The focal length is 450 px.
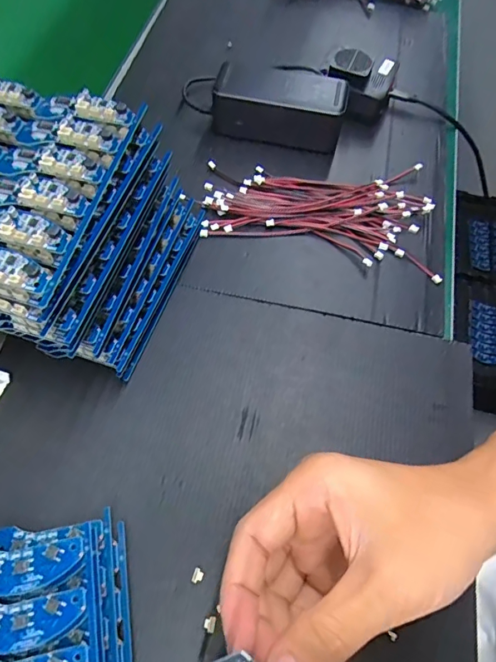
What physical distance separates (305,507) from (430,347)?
8.79 inches

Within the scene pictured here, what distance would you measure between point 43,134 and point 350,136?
0.304m

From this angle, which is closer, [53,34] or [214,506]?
[214,506]

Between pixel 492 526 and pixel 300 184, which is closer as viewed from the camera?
pixel 492 526

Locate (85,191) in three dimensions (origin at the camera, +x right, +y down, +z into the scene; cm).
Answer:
(-9.8, -8.5, 26.9)

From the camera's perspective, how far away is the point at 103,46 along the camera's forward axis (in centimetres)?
91.8

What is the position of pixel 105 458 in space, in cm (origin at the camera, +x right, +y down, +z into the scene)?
(-9.8, 8.8, 30.8)

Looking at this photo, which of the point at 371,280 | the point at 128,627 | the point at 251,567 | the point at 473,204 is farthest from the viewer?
the point at 473,204

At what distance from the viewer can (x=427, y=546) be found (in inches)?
6.77

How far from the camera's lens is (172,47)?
20.49 inches

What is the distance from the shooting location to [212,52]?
524 millimetres

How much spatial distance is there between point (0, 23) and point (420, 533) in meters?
1.140

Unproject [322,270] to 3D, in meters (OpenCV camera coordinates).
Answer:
(0.064, -0.052, 0.384)

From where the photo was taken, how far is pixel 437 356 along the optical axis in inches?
14.02

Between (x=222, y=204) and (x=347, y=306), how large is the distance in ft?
0.480

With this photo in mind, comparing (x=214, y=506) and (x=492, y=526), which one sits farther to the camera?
(x=214, y=506)

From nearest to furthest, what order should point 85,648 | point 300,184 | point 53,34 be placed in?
point 85,648 → point 300,184 → point 53,34

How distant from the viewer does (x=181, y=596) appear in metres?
0.273

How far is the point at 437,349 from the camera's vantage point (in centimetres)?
35.8

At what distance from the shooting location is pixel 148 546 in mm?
282

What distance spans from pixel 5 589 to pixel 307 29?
62.8 cm

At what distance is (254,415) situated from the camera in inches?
12.90

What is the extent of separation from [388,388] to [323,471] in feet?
0.567
